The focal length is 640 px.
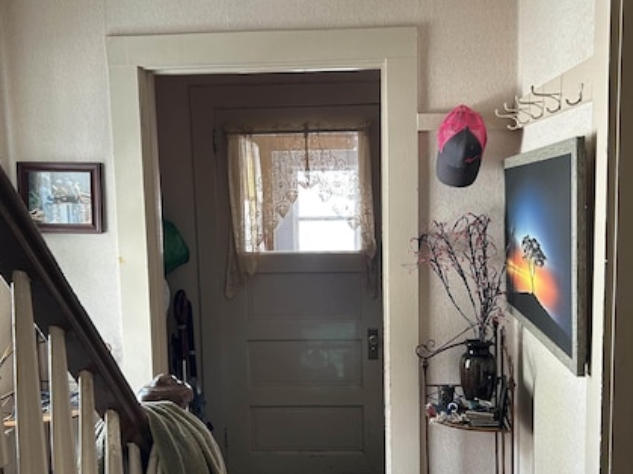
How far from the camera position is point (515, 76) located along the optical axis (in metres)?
2.31

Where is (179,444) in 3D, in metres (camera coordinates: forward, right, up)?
(1.16, -0.25, -0.38)

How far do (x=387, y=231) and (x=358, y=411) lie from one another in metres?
1.45

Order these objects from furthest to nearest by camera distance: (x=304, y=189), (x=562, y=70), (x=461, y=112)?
(x=304, y=189) > (x=461, y=112) > (x=562, y=70)

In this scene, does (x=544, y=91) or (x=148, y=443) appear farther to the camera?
(x=544, y=91)

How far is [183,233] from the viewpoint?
340cm

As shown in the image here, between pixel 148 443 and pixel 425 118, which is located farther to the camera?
pixel 425 118

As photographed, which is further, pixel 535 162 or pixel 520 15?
pixel 520 15

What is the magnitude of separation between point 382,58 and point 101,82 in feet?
3.48

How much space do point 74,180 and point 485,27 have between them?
1631 millimetres

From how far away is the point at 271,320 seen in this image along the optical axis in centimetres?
346

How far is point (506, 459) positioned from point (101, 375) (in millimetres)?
1852

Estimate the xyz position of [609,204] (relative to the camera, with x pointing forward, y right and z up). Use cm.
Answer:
(133, 61, 7)

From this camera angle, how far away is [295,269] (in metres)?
3.40

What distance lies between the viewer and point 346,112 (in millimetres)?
3280

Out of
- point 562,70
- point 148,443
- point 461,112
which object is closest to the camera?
point 148,443

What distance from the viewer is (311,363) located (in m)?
3.46

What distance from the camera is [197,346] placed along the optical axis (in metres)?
3.43

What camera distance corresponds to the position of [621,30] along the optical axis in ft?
4.27

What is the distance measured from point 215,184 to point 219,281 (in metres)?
0.51

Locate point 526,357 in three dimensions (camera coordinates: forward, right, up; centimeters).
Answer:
(213, 71, -41)

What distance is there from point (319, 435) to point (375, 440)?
309 millimetres

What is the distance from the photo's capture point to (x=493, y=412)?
216cm
